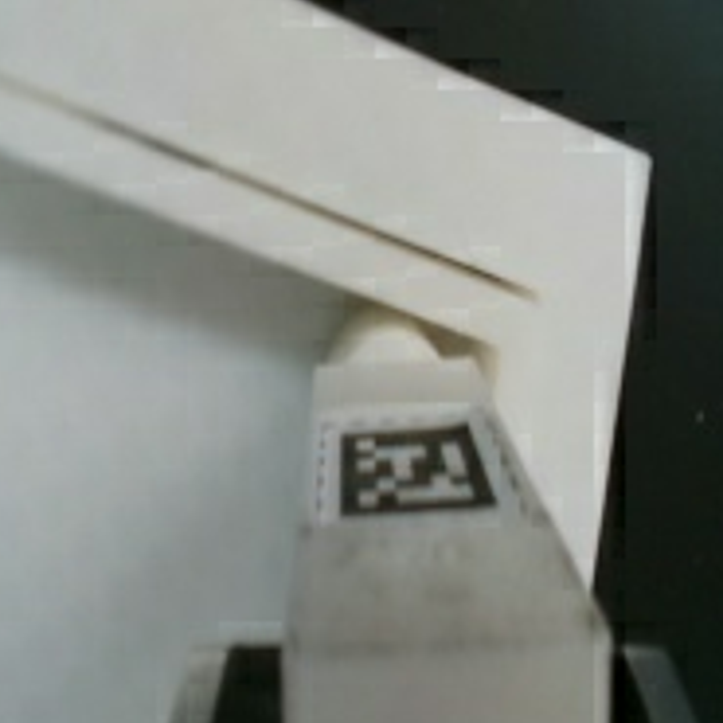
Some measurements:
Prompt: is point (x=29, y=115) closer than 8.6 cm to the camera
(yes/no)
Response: no

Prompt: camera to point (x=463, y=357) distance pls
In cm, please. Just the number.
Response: 13.2

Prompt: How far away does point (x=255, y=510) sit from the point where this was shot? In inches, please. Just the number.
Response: 6.1

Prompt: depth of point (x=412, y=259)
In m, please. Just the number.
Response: 0.125

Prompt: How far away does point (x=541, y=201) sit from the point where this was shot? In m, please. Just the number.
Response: 0.126

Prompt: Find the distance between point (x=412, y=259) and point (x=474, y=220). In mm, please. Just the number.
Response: 14

